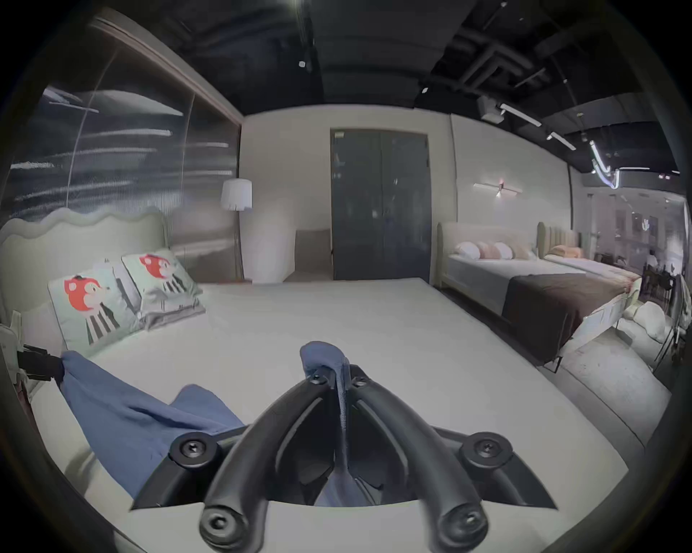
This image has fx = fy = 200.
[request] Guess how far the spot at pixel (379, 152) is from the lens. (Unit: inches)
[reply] The spot at pixel (379, 152) sits about 99.6 inches away.
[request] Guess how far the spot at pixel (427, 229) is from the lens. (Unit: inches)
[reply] The spot at pixel (427, 229) sits about 110.3 inches away.
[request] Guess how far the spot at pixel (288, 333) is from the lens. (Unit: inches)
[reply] The spot at pixel (288, 333) sits about 25.9 inches away.
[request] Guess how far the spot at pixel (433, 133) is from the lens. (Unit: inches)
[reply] The spot at pixel (433, 133) sits about 95.8 inches away.
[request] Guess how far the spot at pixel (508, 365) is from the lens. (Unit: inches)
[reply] The spot at pixel (508, 365) sits about 16.0 inches away.
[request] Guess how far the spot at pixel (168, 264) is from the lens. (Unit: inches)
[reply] The spot at pixel (168, 264) sits about 36.7 inches away.
